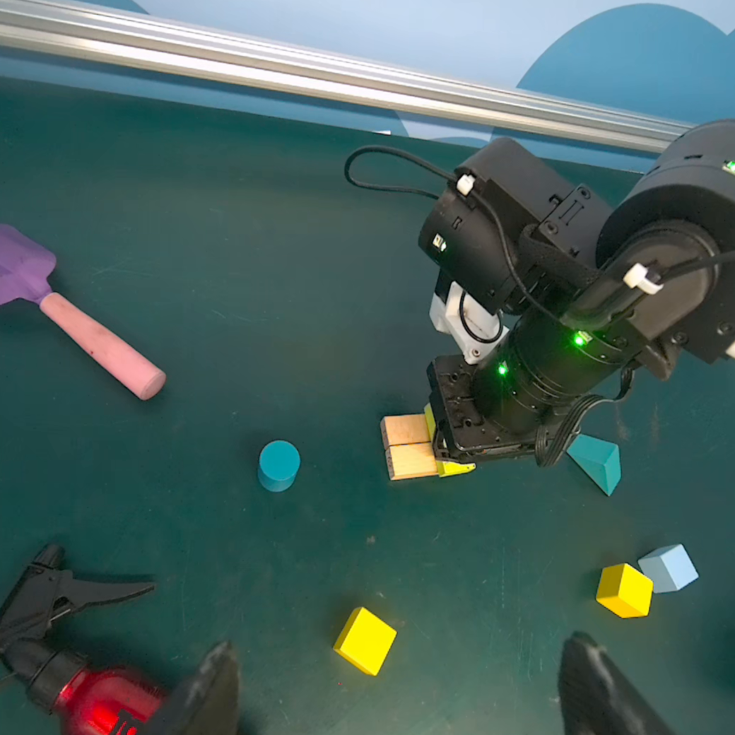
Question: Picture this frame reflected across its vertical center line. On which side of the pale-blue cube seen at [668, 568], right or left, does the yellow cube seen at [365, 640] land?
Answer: right

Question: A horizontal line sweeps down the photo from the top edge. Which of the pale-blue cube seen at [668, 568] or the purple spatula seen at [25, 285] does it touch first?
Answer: the purple spatula

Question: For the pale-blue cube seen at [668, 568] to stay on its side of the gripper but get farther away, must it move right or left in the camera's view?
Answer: right

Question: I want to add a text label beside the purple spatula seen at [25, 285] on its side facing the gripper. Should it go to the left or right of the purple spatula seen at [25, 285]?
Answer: right

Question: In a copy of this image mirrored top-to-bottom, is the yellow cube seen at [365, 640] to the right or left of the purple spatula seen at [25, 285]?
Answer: right

